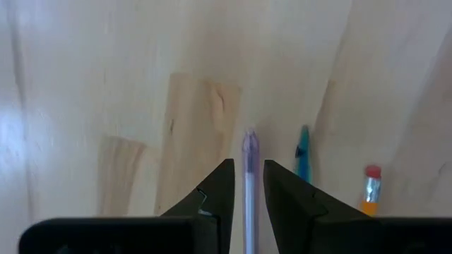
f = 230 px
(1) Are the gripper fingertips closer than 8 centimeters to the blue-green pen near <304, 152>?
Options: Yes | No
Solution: Yes
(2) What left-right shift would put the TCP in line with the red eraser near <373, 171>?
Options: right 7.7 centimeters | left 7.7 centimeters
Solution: right 7.7 centimeters
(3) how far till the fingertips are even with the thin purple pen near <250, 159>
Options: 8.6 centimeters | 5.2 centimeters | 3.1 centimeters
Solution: 3.1 centimeters
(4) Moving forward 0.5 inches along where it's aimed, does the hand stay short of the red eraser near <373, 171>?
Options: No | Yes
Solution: Yes
